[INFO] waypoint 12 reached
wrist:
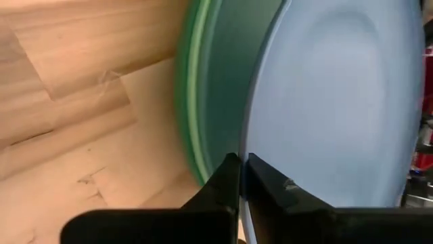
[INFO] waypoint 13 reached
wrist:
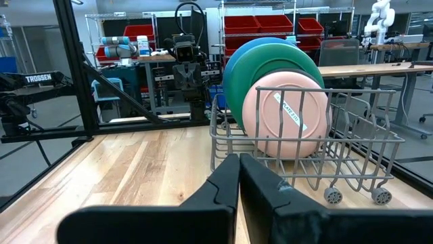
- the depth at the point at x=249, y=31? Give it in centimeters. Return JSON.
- {"estimate_cm": 339.9}
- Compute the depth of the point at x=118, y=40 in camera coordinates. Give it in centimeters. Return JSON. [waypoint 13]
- {"estimate_cm": 233.8}
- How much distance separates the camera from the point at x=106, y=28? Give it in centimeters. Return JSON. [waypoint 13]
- {"estimate_cm": 358.7}
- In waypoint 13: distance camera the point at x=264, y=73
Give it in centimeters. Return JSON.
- {"estimate_cm": 51.6}
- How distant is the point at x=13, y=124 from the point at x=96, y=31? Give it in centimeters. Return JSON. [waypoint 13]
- {"estimate_cm": 354.5}
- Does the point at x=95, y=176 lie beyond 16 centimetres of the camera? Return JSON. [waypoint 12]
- {"estimate": false}
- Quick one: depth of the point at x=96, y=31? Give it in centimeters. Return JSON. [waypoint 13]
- {"estimate_cm": 361.6}
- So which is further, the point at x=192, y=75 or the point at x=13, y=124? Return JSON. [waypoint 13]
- {"estimate": "point at x=13, y=124"}
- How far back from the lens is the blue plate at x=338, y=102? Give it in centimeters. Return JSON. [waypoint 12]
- {"estimate_cm": 15.0}
